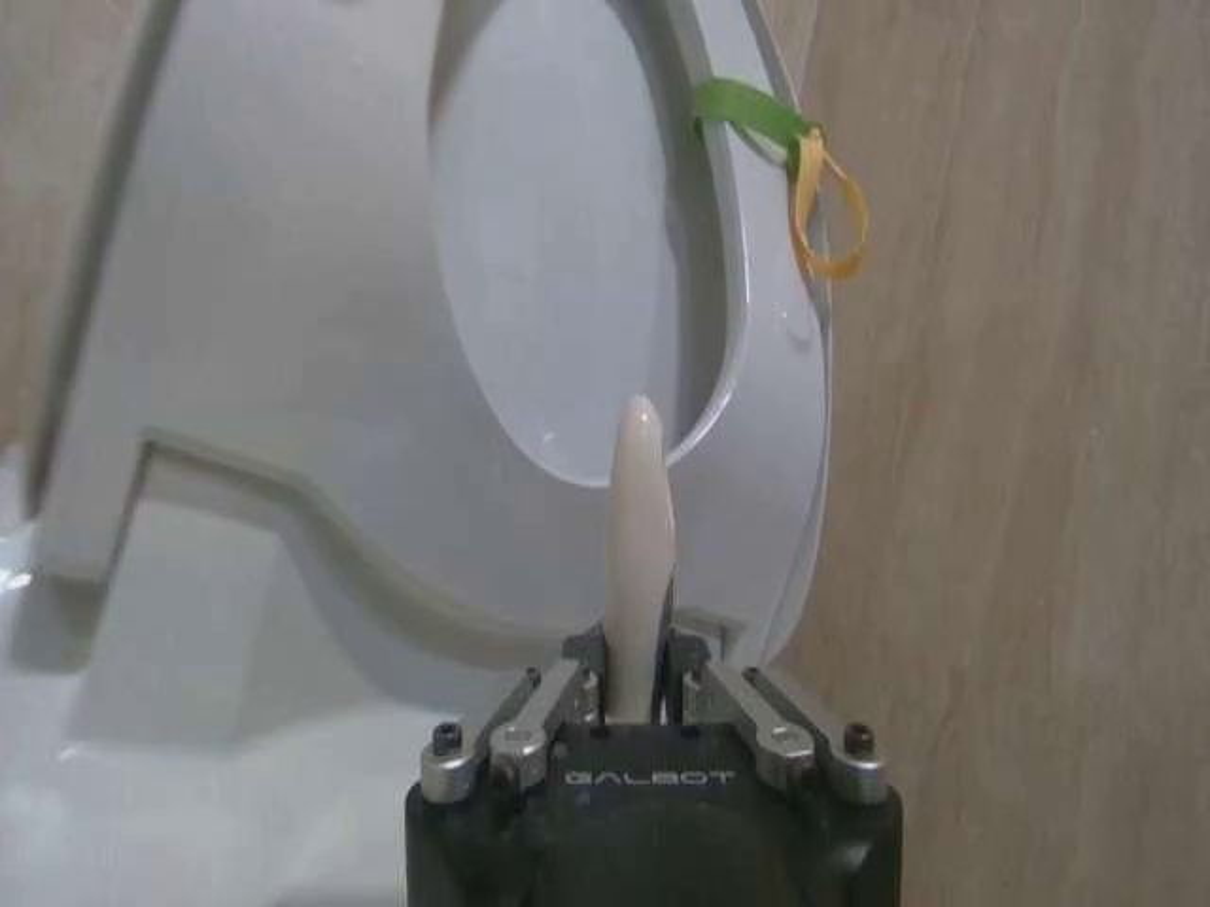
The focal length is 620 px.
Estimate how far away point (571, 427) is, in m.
0.370
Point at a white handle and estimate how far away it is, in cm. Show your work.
Position in the image: (641, 541)
Opposite edges: (608, 559), (676, 563)
Size in the image = √((676 - 608)² + (563 - 559)²) = 68 px
Actual size ≈ 2.1 cm
Depth = focal length × actual size / size in the image = 620 × 2.1 / 68 = 19.1 cm
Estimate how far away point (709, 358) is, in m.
0.401
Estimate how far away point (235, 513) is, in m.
0.242
